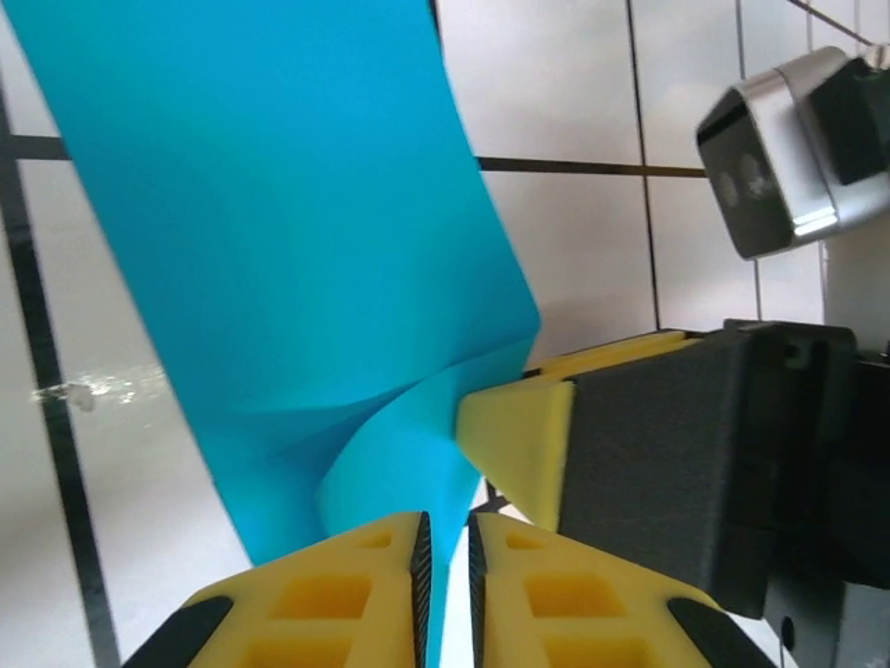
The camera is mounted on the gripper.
**Question:** What left/right and up/down correction puts the part-folded teal sheet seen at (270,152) dead ahead of the jaws, in cm? Roughly is fine.
**Answer:** Left 4 centimetres, then up 6 centimetres

**Question:** If the end effector travels 3 centimetres straight along where it's pointed, does it stop short of the part-folded teal sheet?
**Answer:** Yes

